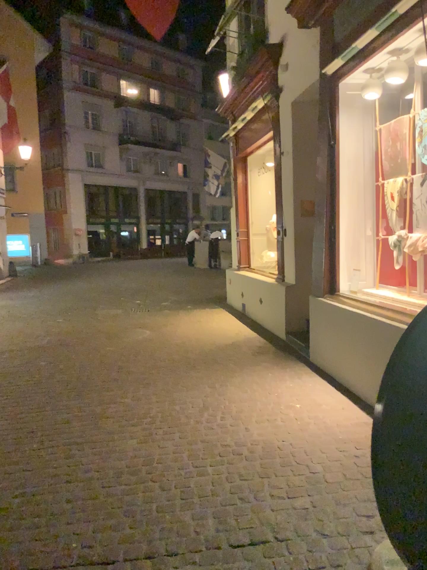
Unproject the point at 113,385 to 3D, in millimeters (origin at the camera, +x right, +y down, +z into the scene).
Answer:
(-977, 1048, 4680)

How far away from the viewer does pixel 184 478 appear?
111 inches

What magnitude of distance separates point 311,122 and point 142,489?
3.86 metres

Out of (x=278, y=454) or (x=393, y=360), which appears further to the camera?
(x=278, y=454)

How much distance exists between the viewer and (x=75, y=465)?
3113 millimetres

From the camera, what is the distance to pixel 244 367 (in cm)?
495

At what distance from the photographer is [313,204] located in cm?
496

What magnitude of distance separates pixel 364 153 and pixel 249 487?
10.5ft

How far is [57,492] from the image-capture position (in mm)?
2811

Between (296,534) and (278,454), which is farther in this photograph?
(278,454)

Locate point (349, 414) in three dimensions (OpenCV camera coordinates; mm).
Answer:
(1026, 1016, 3566)

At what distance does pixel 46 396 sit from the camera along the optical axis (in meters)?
4.47

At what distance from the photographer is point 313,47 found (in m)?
4.91

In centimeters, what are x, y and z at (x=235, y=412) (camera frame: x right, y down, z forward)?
(18, 106, 378)

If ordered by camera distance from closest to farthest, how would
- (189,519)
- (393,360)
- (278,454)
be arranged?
(393,360), (189,519), (278,454)

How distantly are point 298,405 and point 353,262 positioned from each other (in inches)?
62.0

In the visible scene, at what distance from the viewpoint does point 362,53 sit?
12.7ft

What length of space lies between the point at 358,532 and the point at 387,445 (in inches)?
43.8

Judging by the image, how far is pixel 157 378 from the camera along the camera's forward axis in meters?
4.79

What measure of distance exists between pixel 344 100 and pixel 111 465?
3795 millimetres

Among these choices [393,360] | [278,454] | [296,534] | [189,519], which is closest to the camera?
[393,360]

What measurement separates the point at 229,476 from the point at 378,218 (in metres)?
2.68

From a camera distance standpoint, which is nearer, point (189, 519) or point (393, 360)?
point (393, 360)
